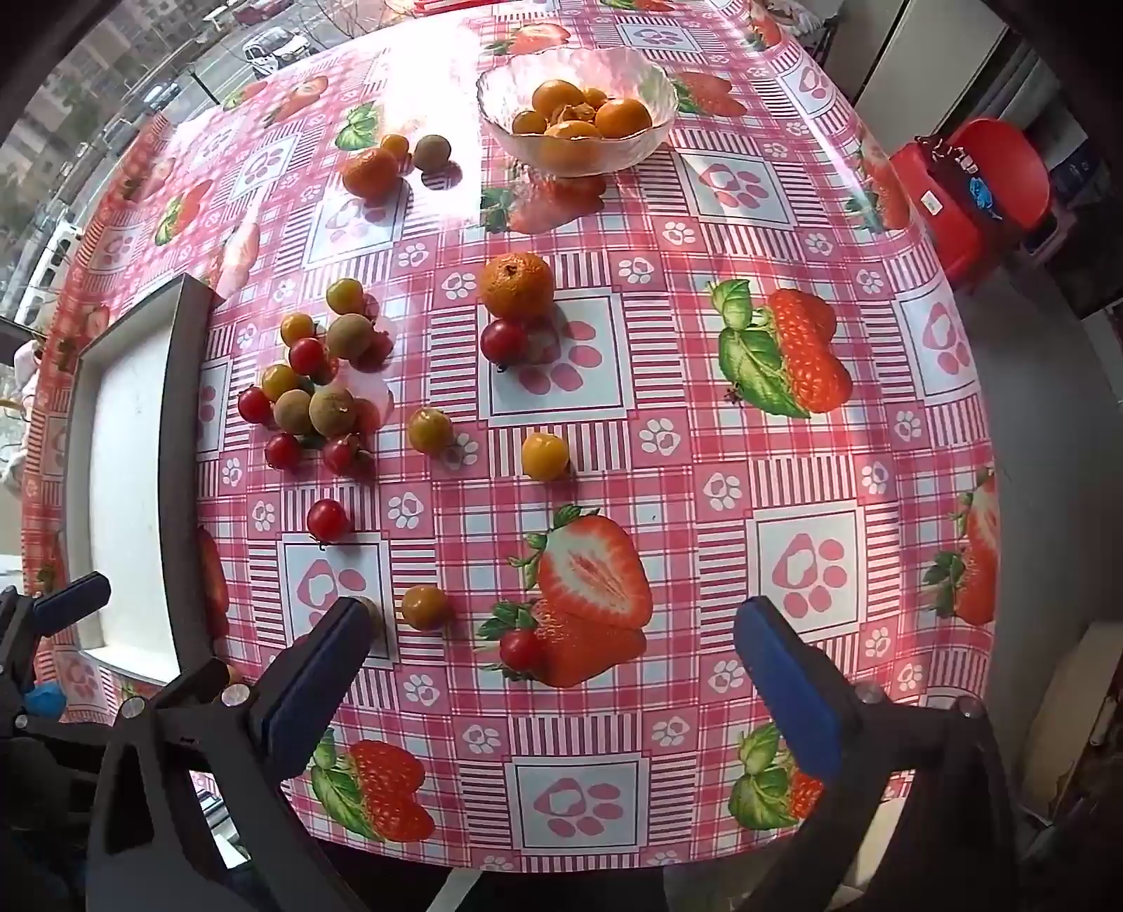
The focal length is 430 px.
### Which one is physically more compact, the yellow-orange tomato @ [544, 451] or the orange @ [516, 283]?
A) the orange B) the yellow-orange tomato
B

### Using the orange @ [516, 283] as the origin, is the red cherry tomato @ [329, 520] up or down along the image's vertical axis?
A) down B) up
A

### To bring the red cherry tomato @ [329, 520] to the orange @ [516, 283], is the motion to the right or to the left in the image?
A) right B) left
A

### For the red cherry tomato @ [329, 520] to end up at the yellow-orange tomato @ [544, 451], does it shift right or left?
A) right B) left
A

### As the frame is displayed, does the yellow-orange tomato @ [544, 451] sit down or up from the orange @ [516, 283]?
A) up B) down
B

